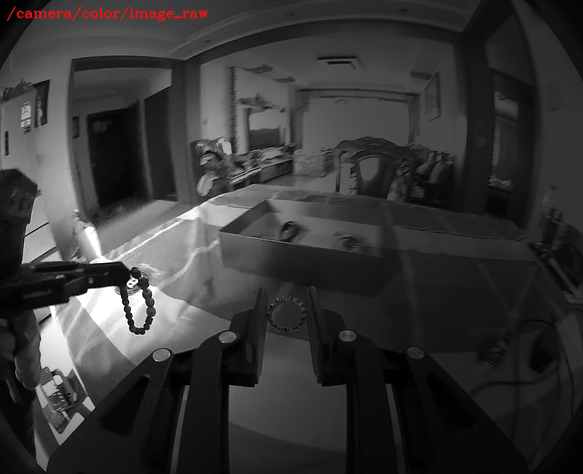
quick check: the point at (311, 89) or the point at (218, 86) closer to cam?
point at (218, 86)

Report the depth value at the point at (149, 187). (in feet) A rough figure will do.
12

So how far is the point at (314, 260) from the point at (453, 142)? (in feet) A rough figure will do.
10

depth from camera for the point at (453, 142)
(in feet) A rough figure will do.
7

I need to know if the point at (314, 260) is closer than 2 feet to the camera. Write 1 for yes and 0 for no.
1

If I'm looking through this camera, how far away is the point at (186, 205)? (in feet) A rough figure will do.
11

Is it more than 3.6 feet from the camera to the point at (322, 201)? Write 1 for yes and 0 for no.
0

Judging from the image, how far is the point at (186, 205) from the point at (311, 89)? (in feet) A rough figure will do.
15

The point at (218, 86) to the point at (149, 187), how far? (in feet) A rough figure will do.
8

